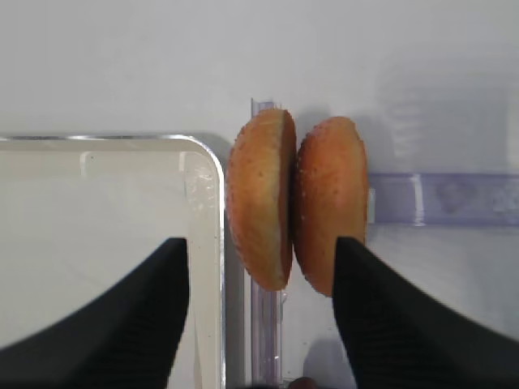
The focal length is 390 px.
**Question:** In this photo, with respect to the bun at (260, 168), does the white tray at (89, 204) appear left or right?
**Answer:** Left

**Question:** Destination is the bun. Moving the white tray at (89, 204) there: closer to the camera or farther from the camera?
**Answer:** Closer

